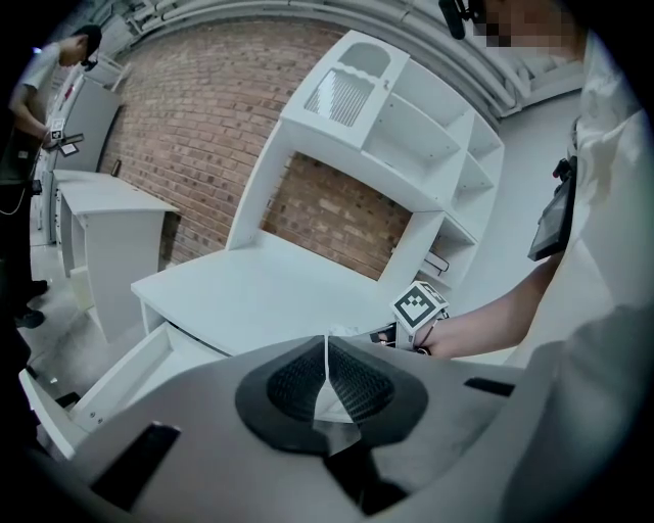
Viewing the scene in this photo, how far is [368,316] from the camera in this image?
0.551 m

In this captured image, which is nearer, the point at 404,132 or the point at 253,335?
the point at 253,335

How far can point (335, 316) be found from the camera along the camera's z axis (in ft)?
1.495

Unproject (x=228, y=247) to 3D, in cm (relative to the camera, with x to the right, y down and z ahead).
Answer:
(-35.9, -5.1, 51.5)

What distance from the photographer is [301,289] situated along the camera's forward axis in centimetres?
52.8

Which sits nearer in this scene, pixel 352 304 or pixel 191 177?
pixel 352 304

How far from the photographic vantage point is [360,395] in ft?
0.219

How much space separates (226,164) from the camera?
70.5 cm

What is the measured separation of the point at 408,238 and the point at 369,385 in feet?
2.526

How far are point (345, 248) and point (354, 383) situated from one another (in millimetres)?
801

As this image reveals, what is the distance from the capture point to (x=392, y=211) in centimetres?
81.7

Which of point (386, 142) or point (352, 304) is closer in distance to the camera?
point (352, 304)

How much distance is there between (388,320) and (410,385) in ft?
2.050

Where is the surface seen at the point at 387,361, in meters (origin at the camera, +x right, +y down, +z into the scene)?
(0.031, 0.050, 0.066)

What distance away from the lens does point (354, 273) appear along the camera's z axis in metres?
0.811

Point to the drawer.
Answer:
[112, 378]

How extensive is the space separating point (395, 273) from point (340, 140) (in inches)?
23.68

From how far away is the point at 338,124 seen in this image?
0.415 meters
